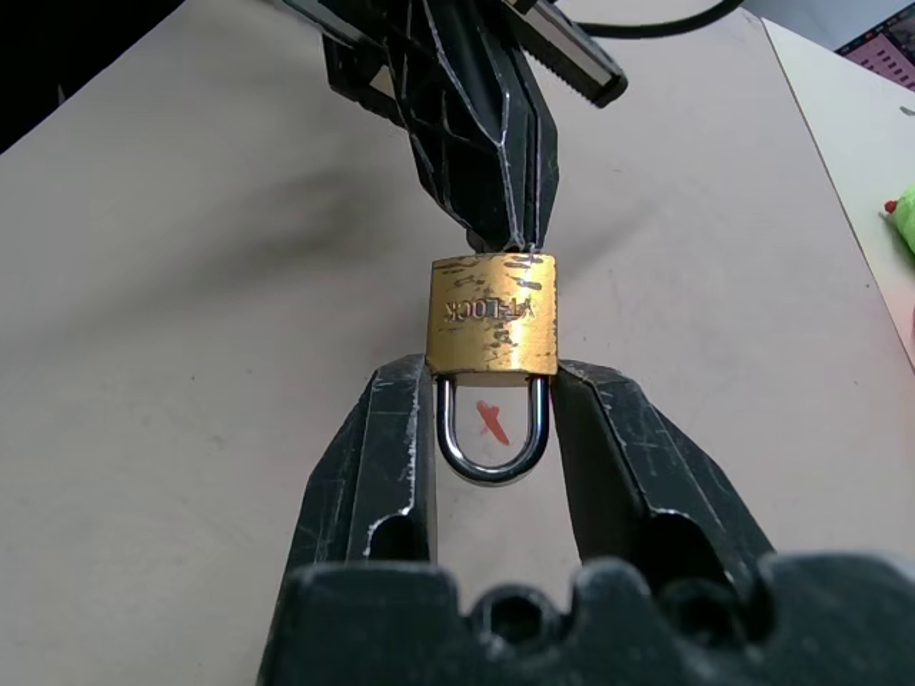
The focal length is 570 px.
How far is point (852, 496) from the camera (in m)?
0.234
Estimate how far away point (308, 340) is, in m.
0.182
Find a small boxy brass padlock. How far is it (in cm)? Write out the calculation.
Location: (493, 335)
Opposite edges: (491, 255), (491, 485)
Span in the image = 485 - 255 = 230 px
Real span ≈ 4.3 cm
Depth = focal length · real span / span in the image = 570 · 4.3 / 230 = 10.7 cm
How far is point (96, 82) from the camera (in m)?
0.206
